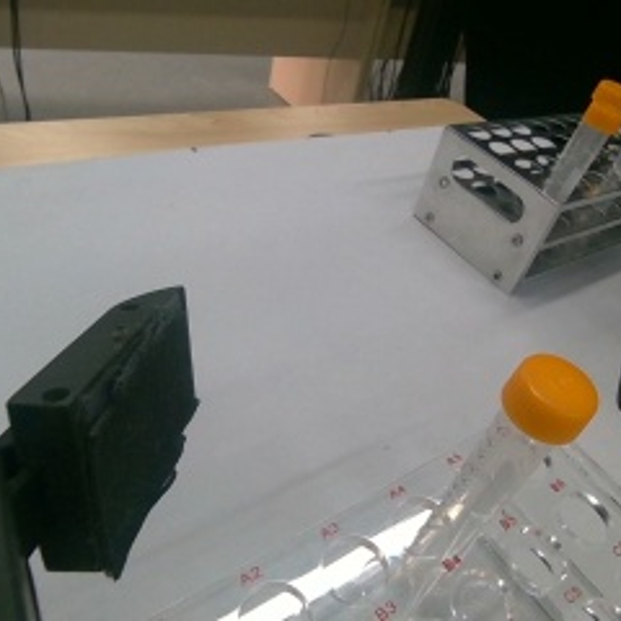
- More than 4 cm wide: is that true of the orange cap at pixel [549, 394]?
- No.
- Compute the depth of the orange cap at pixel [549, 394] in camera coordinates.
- About 13.3 cm.
